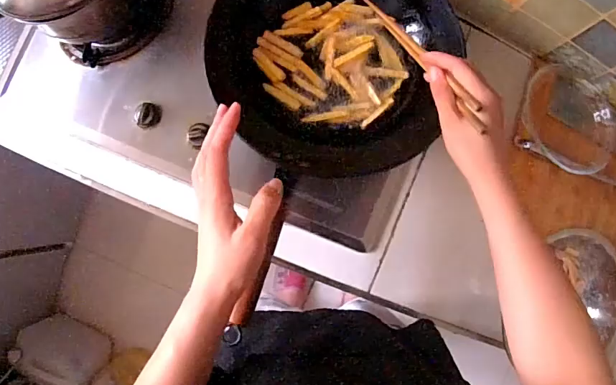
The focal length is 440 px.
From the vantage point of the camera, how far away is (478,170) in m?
0.397

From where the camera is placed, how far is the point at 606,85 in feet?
2.114

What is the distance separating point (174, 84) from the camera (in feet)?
2.165

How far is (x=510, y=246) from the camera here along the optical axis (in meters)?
0.375

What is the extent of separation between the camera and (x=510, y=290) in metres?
0.375

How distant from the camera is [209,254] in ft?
1.177

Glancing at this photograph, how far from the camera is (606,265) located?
60.4 cm

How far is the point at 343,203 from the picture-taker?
27.12 inches

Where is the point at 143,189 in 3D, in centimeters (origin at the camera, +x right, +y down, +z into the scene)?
(-26.4, -0.8, 67.7)

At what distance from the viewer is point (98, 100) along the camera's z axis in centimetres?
65.9

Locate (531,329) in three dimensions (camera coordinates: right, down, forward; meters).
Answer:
(0.201, 0.121, 0.348)
